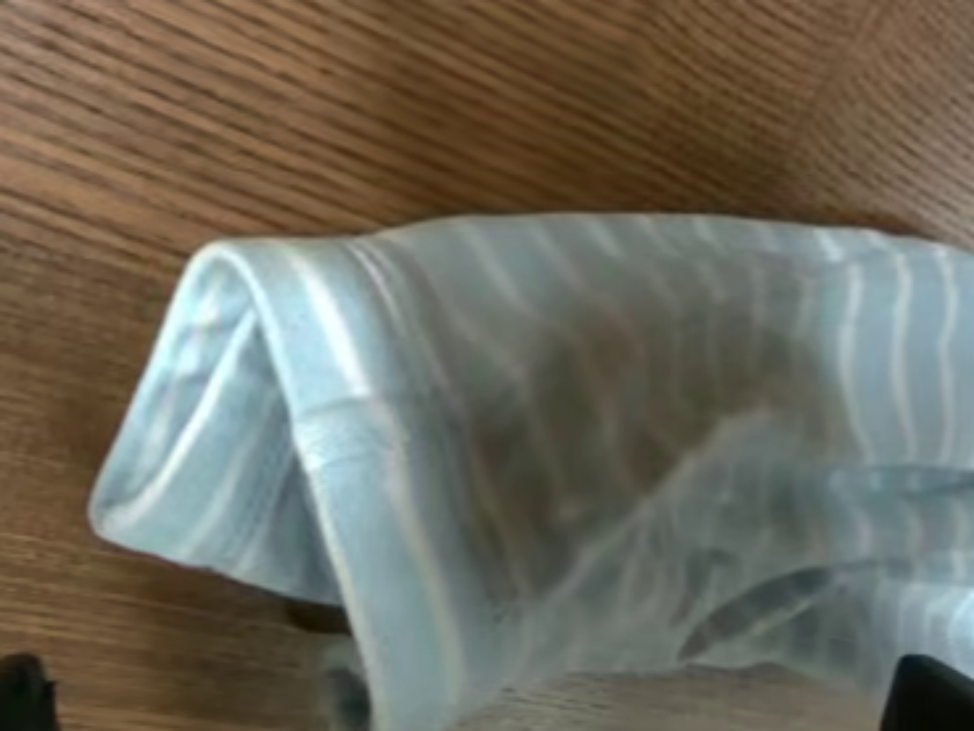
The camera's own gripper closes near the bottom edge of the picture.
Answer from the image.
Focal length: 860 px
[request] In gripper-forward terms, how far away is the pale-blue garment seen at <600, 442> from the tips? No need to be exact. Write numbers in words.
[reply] six centimetres
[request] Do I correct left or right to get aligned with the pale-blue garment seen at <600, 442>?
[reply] right
